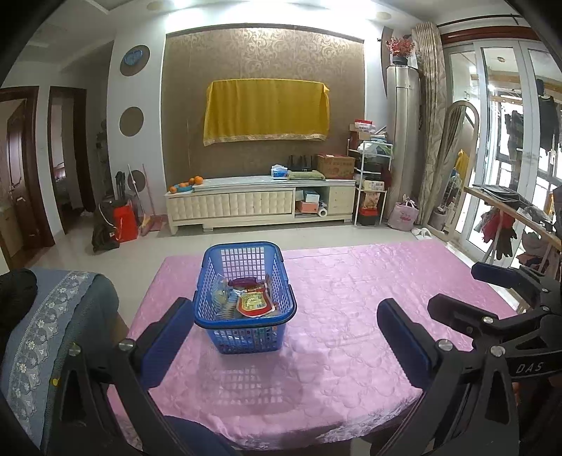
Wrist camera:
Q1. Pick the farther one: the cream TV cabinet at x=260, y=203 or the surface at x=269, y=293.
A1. the cream TV cabinet at x=260, y=203

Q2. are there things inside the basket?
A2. Yes, there are a few items in the basket.

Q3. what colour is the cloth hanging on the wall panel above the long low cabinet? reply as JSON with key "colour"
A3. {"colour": "yellow"}

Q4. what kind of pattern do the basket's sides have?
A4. open grid of small holes

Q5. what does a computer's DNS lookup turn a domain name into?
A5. an IP address

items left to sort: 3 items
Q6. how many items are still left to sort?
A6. There are 3 items left to sort.

